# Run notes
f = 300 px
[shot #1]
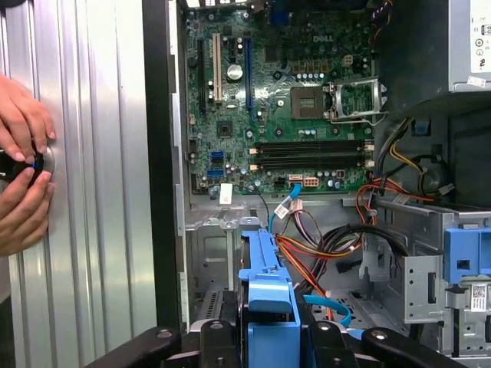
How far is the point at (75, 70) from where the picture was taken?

The estimated depth of the point at (75, 70) from the camera is 16.4 inches.

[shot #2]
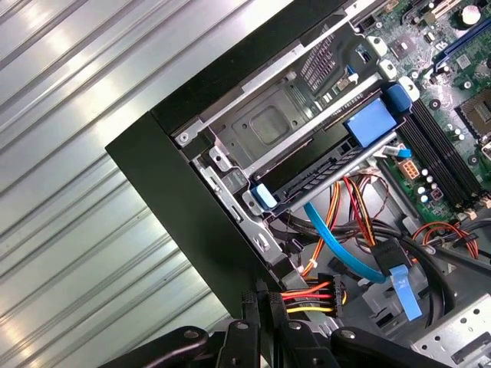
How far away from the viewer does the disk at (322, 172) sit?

The z-distance from the camera to the disk at (322, 172) is 8.1 inches.

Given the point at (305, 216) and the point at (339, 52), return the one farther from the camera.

Comparing the point at (339, 52) and the point at (305, 216), the more distant object is the point at (305, 216).

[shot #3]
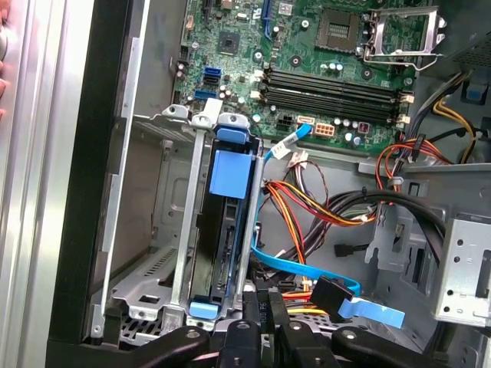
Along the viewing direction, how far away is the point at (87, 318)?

From where the picture was taken, the point at (87, 318) is about 6.7 inches away.

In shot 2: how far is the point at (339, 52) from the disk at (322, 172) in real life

Taking depth into account, the disk at (322, 172) and the point at (339, 52) are 3.7 inches apart.

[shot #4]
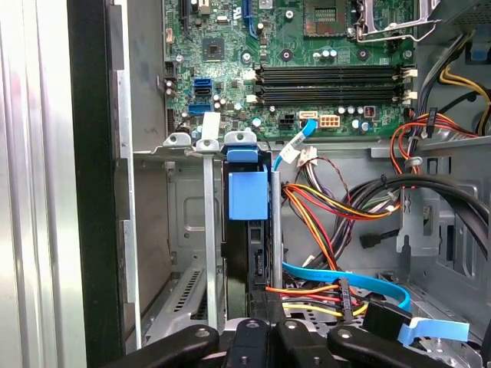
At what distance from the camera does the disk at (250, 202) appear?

The picture puts the disk at (250, 202) at a depth of 6.6 inches.

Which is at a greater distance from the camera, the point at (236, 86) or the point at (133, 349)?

In terms of distance to the camera, between the point at (236, 86) and the point at (133, 349) the larger belongs to the point at (236, 86).

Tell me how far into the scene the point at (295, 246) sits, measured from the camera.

Looking through the camera, the point at (295, 246) is about 12.8 inches away.

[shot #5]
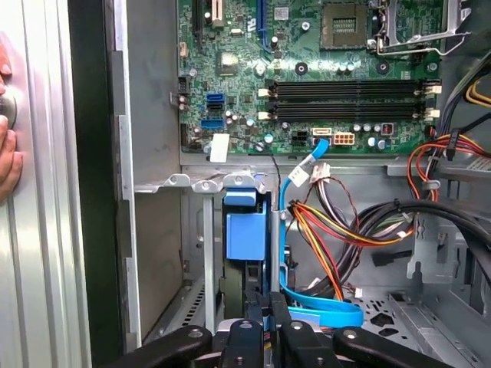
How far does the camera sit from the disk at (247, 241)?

From where the picture was taken, the disk at (247, 241) is about 6.6 inches away.

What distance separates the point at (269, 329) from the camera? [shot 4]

Looking through the camera, the point at (269, 329) is about 4.8 inches away.

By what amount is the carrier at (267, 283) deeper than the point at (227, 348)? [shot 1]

The carrier at (267, 283) is more remote from the camera than the point at (227, 348) by 1.4 inches.

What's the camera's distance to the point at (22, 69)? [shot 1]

The estimated depth of the point at (22, 69) from the camera is 16.4 inches.

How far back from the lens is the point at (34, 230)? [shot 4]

The z-distance from the camera to the point at (34, 230) is 13.1 inches.

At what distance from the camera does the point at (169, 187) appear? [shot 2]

The camera is separated from the point at (169, 187) by 7.2 inches.

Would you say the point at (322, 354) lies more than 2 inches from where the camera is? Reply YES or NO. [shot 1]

YES.

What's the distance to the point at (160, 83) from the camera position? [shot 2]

The camera sees the point at (160, 83) at a depth of 13.9 inches.

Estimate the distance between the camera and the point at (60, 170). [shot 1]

Looking through the camera, the point at (60, 170) is about 16.8 inches away.

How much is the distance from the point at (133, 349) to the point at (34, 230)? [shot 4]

The point at (34, 230) lies at a distance from the point at (133, 349) of about 9.7 inches.

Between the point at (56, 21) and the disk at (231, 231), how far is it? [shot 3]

Straight-line distance, the disk at (231, 231) to the point at (56, 21): 12.8 inches.

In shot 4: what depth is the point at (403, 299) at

Measured from the camera, the point at (403, 299) is 6.2 inches away.

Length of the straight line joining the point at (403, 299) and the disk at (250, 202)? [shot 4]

The vector from the point at (403, 299) to the disk at (250, 202) has a length of 3.8 inches.

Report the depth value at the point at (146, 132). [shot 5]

The point at (146, 132) has a depth from the camera of 9.5 inches.

